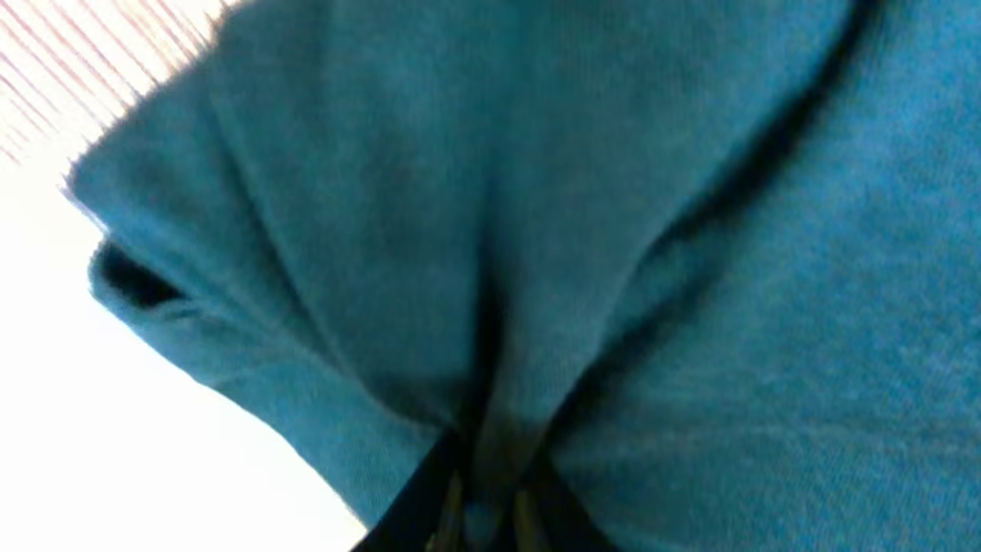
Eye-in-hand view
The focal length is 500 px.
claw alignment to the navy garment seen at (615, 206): 0.021 m right, 0.048 m up.
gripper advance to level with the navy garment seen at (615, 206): 0.006 m.
